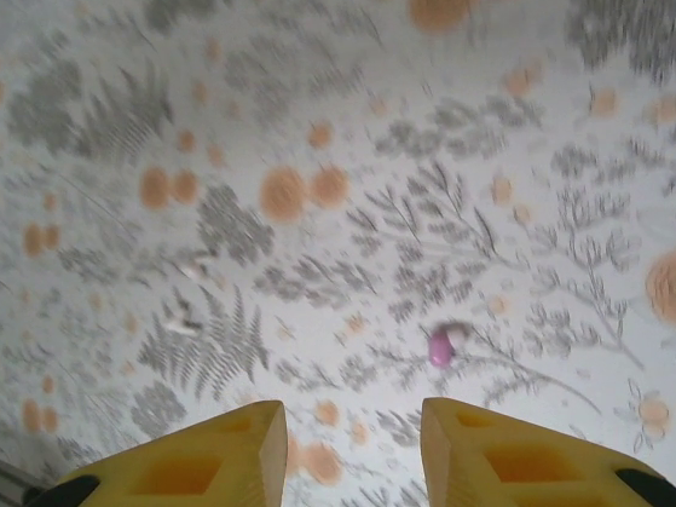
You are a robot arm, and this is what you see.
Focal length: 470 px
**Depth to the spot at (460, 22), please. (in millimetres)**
284 millimetres

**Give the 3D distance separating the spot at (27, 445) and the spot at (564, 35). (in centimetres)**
67.0 centimetres

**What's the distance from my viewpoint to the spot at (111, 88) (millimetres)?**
462 millimetres

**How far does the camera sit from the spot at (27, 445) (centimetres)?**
55.8 centimetres

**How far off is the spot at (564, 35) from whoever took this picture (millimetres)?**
254 millimetres

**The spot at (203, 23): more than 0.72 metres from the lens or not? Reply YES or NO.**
NO

